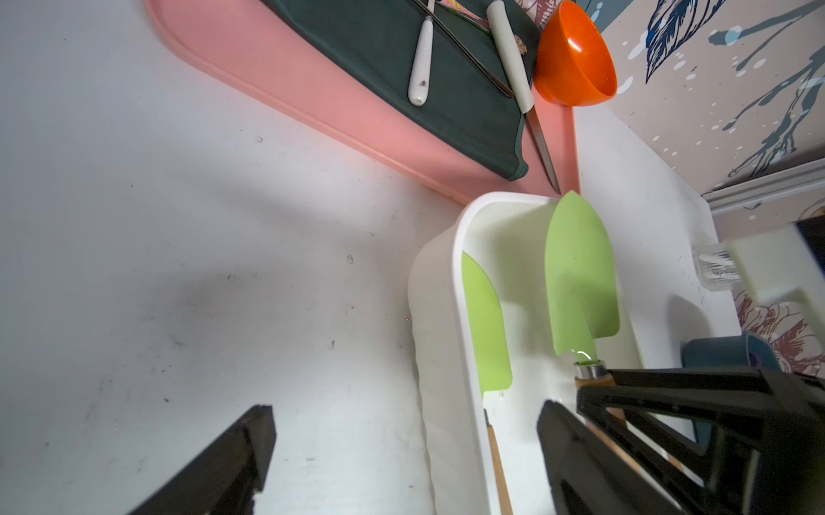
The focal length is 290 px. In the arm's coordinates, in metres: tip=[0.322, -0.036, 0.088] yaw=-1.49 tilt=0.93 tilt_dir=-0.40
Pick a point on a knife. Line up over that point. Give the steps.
Knife: pixel (517, 67)
Where the gripper would land: (333, 391)
Error right in the picture ≈ 0.165 m
Error up in the picture ≈ 0.287 m
Picture right, in the arm's axes = (cos(yaw), sin(yaw)) = (cos(-1.49), sin(-1.49)) = (0.081, -0.997)
Picture up, in the arm's axes = (-sin(yaw), cos(yaw)) = (0.997, 0.081)
Move = error right × picture right + error up × picture up = 0.165 × (0.081, -0.997) + 0.287 × (0.997, 0.081) = (0.300, -0.141) m
New position = tip + move = (0.322, -0.036) + (0.300, -0.141) = (0.622, -0.177) m
Distance to move = √(0.300² + (-0.141)²) = 0.331 m
Lined up before moving (within 0.02 m)? 0.331 ≥ 0.02, so no
